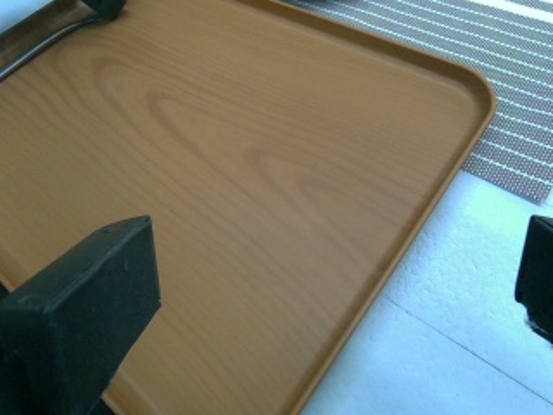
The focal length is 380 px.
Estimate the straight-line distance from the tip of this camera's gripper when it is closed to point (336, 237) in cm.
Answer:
8.8

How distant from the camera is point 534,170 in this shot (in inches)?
7.91

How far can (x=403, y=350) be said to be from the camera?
0.168 meters

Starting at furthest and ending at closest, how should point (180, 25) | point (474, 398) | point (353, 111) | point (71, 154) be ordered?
point (180, 25)
point (71, 154)
point (353, 111)
point (474, 398)

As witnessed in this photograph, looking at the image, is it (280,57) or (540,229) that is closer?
(540,229)

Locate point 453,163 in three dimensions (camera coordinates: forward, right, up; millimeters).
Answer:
(208, 101, 25)

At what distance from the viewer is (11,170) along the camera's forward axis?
266mm

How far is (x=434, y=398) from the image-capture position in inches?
6.14

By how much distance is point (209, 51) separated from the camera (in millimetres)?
295

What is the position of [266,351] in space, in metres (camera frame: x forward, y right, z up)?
(0.175, -0.004, -0.067)

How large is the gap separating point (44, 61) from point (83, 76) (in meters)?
0.050

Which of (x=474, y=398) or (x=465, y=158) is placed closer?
(x=474, y=398)

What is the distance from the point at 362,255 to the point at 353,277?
13 mm

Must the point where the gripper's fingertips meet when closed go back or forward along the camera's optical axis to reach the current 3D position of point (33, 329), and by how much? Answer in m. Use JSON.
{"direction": "back", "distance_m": 0.053}

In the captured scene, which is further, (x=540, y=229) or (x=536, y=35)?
(x=536, y=35)

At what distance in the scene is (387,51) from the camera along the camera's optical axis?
25.6 centimetres

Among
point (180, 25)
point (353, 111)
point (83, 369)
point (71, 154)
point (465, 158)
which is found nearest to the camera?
point (83, 369)

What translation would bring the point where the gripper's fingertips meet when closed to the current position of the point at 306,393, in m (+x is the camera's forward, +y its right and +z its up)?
(0.045, -0.004, -0.072)

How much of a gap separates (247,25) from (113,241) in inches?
10.73

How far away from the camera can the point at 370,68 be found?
0.839 ft

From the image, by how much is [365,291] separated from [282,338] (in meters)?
0.045

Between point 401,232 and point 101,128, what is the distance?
0.215 meters

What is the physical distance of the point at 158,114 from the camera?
26.9cm

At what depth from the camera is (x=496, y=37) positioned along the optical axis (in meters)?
0.256

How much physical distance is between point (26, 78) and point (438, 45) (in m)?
0.322

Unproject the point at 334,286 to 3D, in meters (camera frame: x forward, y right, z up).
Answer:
(0.185, 0.029, -0.039)

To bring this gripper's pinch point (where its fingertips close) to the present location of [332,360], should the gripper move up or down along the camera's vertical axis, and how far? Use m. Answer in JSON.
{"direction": "down", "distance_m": 0.060}
